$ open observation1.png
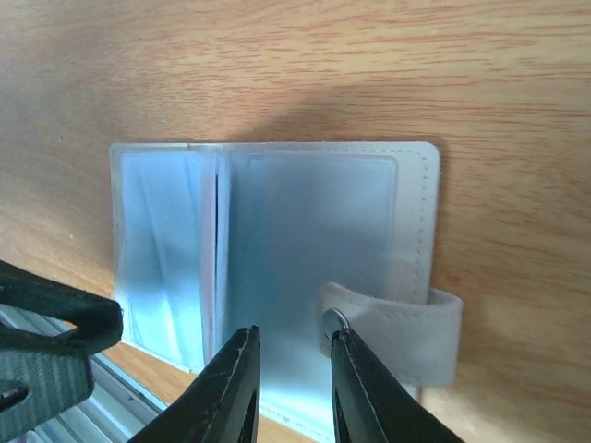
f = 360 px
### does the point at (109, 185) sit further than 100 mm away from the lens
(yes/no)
yes

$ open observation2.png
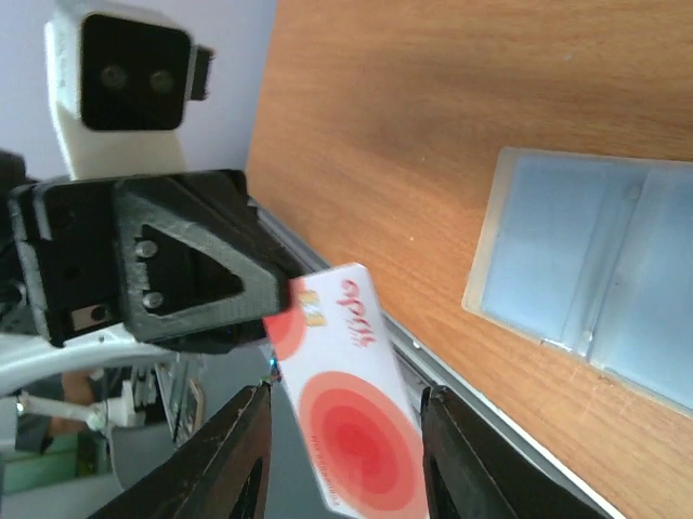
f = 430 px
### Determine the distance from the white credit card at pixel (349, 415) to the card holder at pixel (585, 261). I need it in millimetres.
149 mm

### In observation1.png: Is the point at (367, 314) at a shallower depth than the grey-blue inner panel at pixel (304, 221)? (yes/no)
yes

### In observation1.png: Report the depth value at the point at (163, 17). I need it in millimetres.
157 mm

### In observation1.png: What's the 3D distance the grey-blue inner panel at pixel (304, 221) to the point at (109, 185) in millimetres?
129 mm

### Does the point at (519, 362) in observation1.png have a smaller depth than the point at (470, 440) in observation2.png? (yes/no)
no

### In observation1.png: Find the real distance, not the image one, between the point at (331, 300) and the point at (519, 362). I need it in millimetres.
51 mm

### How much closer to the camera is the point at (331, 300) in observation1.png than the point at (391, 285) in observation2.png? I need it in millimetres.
236 mm

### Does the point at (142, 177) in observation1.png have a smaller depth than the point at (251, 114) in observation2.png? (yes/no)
yes

